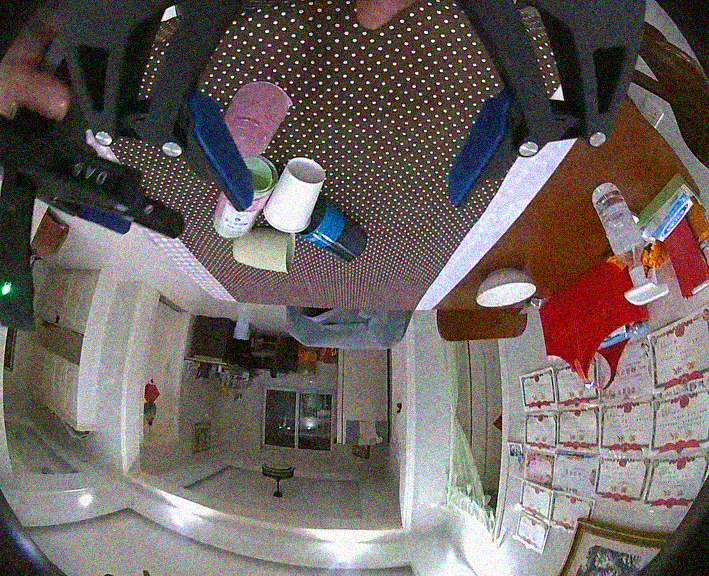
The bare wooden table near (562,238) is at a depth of 0.47 m.
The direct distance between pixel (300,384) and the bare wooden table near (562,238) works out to 5.07 m.
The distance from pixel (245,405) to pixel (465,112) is 5.52 m.
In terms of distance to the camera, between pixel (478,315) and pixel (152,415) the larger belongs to pixel (152,415).
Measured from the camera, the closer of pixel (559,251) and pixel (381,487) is pixel (559,251).
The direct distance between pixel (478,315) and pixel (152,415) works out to 4.10 m.
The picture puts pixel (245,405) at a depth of 4.57 m.
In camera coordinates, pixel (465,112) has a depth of 0.25 m.
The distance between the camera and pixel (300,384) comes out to 4.85 m.
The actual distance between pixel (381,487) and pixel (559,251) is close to 4.23 m.
